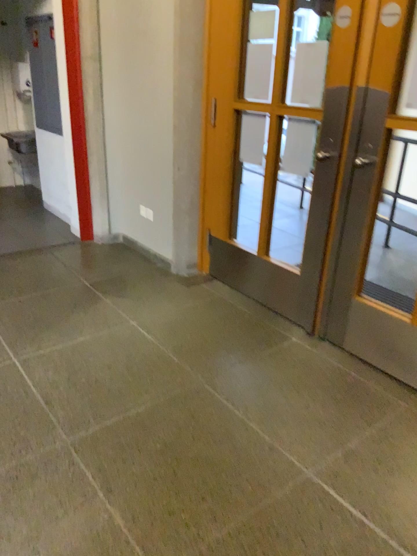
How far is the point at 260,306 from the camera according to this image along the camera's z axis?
9.90 feet

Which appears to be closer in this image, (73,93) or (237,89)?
(237,89)

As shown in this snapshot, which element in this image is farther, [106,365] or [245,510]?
[106,365]

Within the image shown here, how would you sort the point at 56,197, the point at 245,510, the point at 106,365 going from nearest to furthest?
the point at 245,510
the point at 106,365
the point at 56,197

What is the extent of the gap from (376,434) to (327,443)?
0.23m

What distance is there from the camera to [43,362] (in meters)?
2.35

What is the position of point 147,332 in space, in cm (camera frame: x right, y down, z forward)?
(-34, 35, 266)

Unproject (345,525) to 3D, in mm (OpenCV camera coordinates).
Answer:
(461, 850, 1550)

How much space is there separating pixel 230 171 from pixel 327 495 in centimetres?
201

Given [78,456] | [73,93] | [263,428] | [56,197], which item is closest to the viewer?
[78,456]

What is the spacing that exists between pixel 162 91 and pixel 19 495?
255 centimetres

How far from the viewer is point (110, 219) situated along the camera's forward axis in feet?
13.2

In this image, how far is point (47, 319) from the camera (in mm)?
2752

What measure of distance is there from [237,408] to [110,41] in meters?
2.89

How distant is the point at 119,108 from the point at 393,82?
7.52 feet

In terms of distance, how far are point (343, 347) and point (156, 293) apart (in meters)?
1.29

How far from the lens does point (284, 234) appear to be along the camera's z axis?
4234mm

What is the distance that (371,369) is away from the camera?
240 centimetres

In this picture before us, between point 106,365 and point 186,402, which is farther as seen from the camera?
point 106,365

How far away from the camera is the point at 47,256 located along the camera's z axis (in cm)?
368

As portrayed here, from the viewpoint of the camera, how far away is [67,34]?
3.47 metres

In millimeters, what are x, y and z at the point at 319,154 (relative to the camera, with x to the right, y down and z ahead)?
(581, -612, 2406)

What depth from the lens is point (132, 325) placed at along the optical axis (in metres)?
2.72
